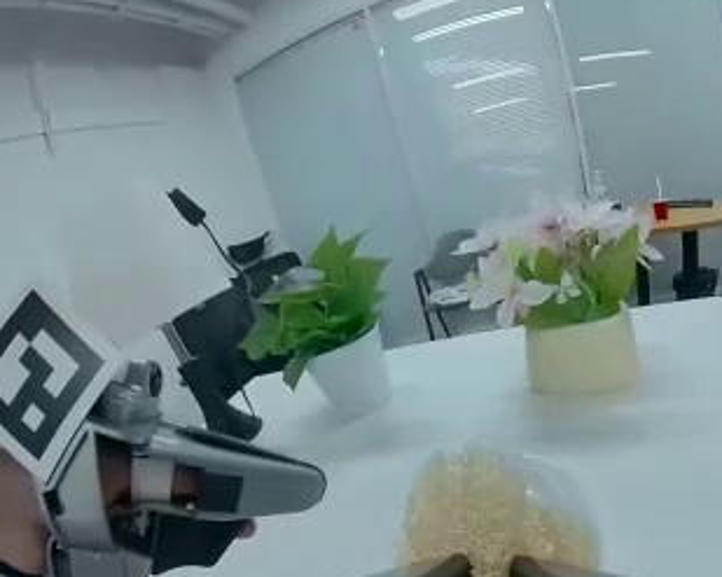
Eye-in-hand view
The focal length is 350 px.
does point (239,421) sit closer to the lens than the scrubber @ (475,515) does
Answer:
no
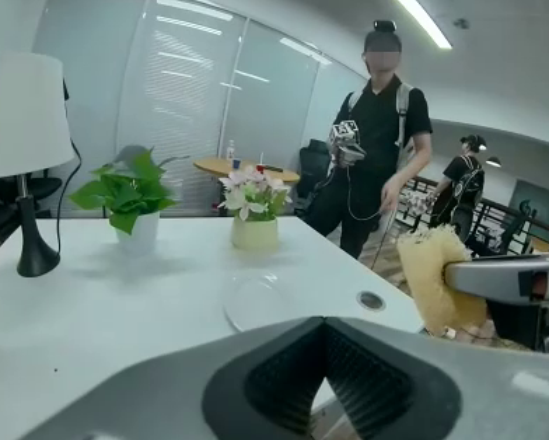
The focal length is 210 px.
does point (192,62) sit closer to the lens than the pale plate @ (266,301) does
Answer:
no
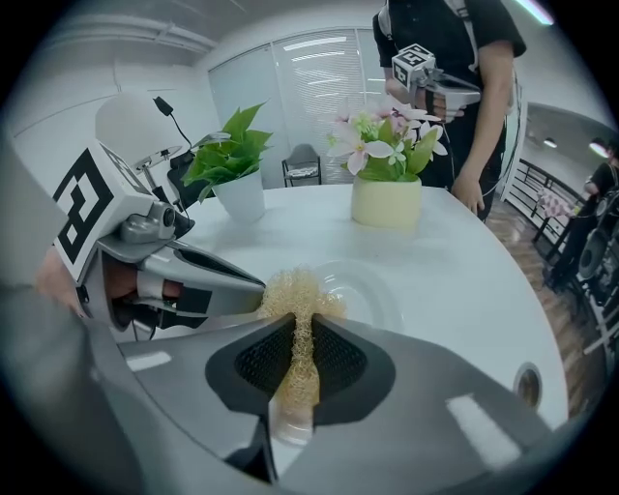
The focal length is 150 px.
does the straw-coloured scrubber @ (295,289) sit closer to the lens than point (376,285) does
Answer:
yes
